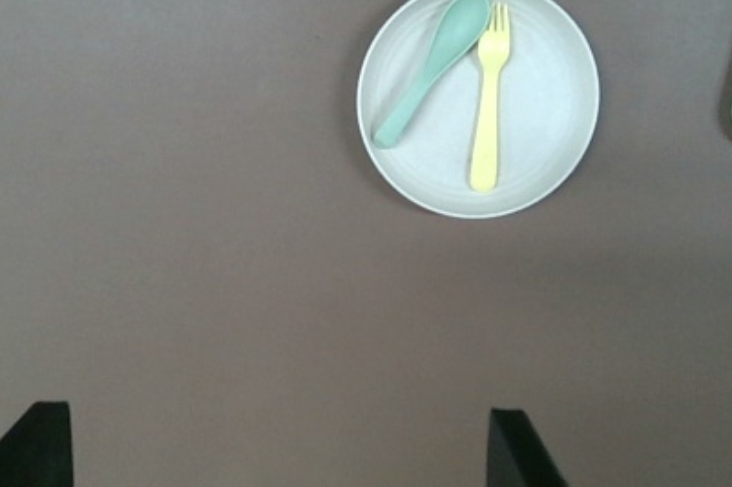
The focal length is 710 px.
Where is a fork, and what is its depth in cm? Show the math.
Location: (495, 41)
Edges: (484, 191), (497, 1)
Apparent size = sqrt((497 - 484)^2 + (191 - 1)^2) = 190 px
Real size ≈ 15.6 cm
Distance from the camera = focal length * real size / apparent size = 710 * 15.6 / 190 = 58.3 cm
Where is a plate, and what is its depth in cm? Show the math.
Location: (548, 99)
Edges: (358, 98), (597, 98)
Apparent size = 597 - 358 = 239 px
Real size ≈ 19.7 cm
Distance from the camera = focal length * real size / apparent size = 710 * 19.7 / 239 = 58.5 cm
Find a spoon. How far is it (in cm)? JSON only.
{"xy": [462, 22], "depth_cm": 57.2}
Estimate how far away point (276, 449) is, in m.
0.644
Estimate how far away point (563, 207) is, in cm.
60.4
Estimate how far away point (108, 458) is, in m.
0.655
